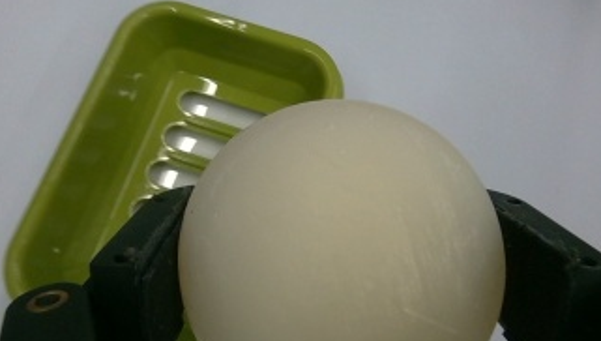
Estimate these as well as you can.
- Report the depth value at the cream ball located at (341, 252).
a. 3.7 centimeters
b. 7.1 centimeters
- b.
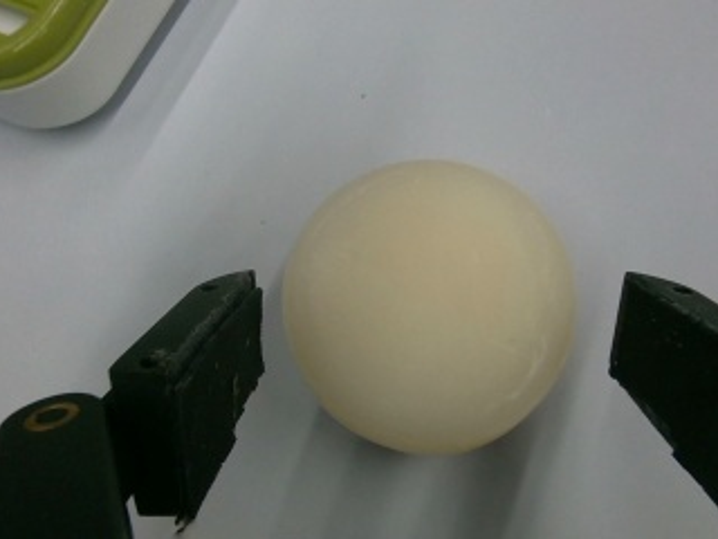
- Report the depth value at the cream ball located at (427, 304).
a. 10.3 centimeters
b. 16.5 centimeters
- a.
